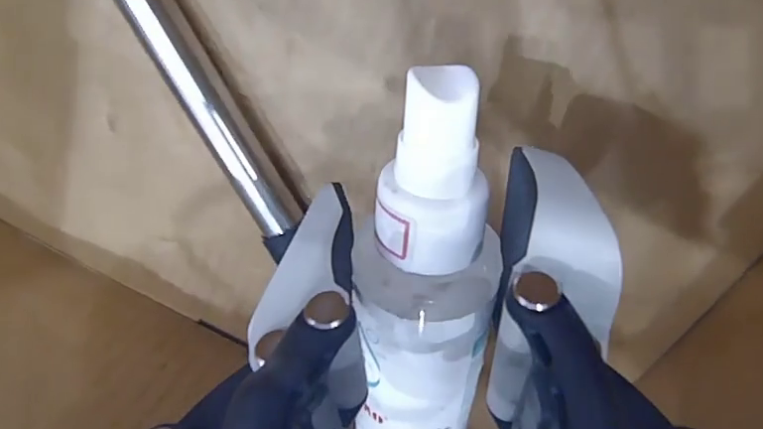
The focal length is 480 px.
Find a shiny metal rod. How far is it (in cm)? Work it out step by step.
Location: (184, 78)
Edge pixels: (174, 94), (216, 68)
Apparent span = sqrt((216 - 174)^2 + (94 - 68)^2) = 49 px
Physical span: about 1.5 cm
Depth = focal length * physical span / apparent span = 480 * 1.5 / 49 = 14.7 cm
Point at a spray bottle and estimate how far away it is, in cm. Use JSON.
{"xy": [426, 279], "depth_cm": 10.4}
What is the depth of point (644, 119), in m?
0.148
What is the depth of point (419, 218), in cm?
9.6
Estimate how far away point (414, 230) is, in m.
0.098
